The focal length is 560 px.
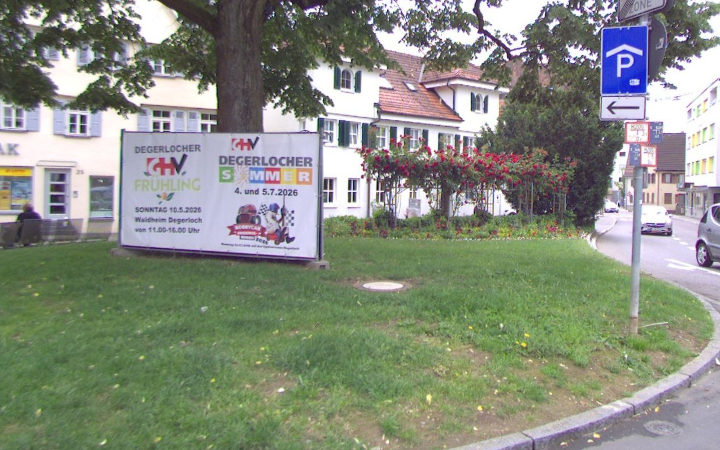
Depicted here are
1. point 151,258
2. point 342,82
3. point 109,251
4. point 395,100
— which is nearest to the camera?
point 151,258

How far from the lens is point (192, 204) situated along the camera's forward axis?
898 centimetres

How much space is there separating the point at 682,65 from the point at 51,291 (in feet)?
34.6

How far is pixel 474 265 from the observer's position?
8.51 meters

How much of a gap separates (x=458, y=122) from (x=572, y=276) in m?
23.4

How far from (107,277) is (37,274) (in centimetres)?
104

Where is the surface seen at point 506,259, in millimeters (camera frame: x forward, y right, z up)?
(9814, 2614, -585)

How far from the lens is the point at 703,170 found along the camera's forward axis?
5385 centimetres

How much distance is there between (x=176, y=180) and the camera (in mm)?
9051

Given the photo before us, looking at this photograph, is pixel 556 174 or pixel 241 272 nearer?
pixel 241 272

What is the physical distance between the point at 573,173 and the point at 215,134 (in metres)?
17.5

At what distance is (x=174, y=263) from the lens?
8.28 m

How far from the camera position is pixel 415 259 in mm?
9249

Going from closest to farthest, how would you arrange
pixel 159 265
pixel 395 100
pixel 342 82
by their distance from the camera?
pixel 159 265, pixel 342 82, pixel 395 100

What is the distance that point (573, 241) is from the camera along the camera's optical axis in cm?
1515

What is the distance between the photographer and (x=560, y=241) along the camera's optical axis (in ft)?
47.3

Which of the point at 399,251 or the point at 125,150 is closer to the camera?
the point at 125,150

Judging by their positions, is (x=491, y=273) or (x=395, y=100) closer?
(x=491, y=273)

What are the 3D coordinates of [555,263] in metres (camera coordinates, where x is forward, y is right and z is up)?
(9.33, 3.33, -0.64)

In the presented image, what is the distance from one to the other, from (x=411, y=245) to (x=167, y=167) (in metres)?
5.04

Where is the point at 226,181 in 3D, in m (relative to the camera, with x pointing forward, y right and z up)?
(8.75, -1.99, 0.64)

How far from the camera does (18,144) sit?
21616 mm

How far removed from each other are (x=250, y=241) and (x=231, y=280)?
1921mm
